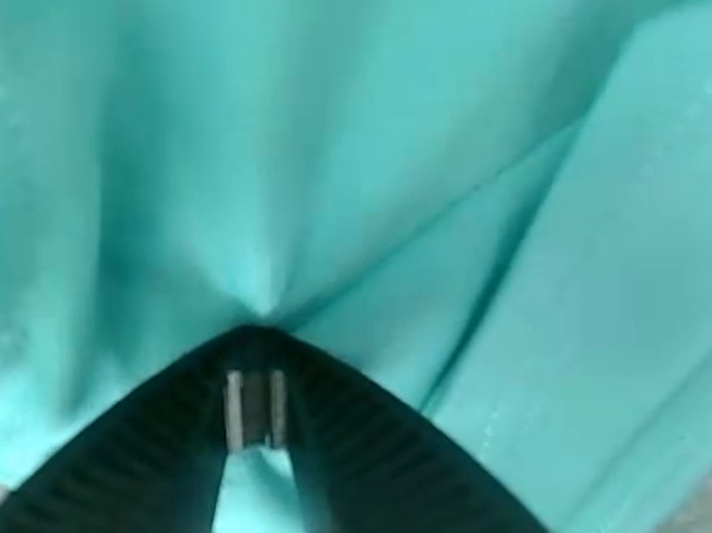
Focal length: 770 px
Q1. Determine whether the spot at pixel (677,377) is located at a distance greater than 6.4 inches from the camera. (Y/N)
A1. N

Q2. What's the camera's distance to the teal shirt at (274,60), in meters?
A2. The camera is 0.095 meters from the teal shirt at (274,60).

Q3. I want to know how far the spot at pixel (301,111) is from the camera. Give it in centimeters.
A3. 10.0 centimeters or so.

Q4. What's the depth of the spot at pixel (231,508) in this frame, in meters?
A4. I'd say 0.130 meters.

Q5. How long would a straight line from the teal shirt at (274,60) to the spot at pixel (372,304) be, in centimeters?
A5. The distance is about 4.2 centimeters.

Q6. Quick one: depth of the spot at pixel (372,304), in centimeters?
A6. 11.9 centimeters from the camera.

